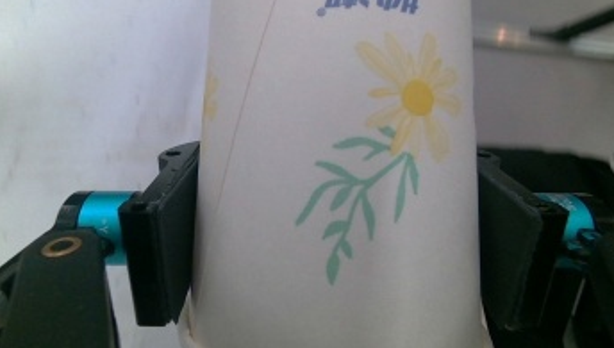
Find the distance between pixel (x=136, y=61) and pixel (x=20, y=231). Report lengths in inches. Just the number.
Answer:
5
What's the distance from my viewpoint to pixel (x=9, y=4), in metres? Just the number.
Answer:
0.28
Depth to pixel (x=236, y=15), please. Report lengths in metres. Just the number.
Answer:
0.07
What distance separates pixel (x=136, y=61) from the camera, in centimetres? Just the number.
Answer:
26
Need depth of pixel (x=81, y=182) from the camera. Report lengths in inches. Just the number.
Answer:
9
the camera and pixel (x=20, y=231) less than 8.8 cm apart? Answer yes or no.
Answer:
No
